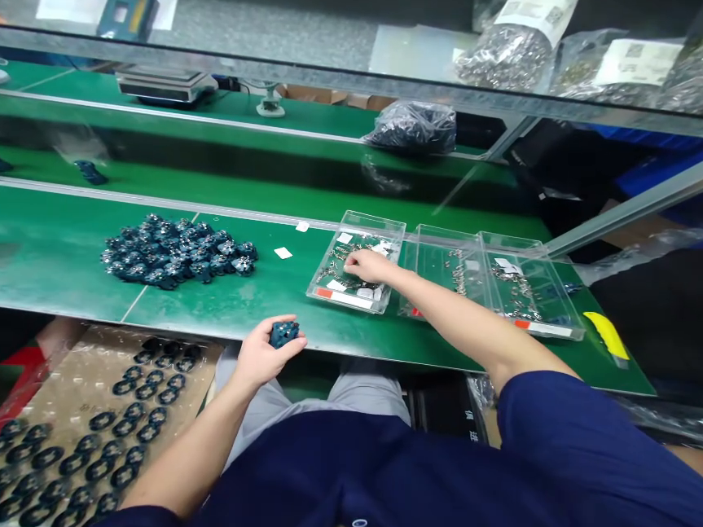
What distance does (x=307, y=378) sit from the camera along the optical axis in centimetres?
103.0

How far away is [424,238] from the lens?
764 millimetres

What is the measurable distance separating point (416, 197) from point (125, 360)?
150.9cm

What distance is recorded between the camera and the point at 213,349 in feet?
2.278

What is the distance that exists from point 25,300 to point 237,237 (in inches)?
17.78

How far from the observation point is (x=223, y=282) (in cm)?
50.8

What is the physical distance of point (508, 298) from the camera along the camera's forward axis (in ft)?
2.239

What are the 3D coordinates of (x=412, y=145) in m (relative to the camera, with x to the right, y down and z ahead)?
(0.205, -0.560, 1.013)

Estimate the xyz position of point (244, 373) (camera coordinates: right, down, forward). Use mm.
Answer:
(-140, 192, 306)

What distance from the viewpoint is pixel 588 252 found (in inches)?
61.76

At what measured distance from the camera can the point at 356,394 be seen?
1.991ft

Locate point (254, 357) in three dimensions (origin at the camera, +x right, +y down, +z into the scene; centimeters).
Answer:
(-13.0, 17.0, 31.9)

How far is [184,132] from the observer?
1092 millimetres

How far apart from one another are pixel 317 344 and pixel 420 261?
39.0 centimetres

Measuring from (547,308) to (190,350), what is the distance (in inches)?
38.05

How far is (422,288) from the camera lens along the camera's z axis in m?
0.437
